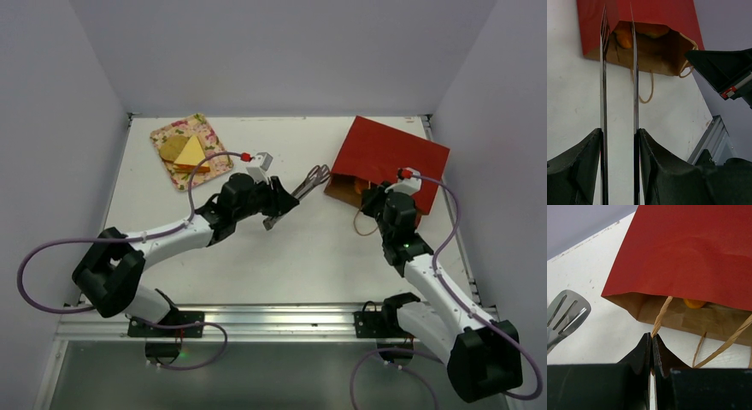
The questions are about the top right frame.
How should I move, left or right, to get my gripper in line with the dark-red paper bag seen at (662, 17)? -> Right
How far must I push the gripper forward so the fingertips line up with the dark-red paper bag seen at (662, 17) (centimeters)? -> 23.7 centimeters
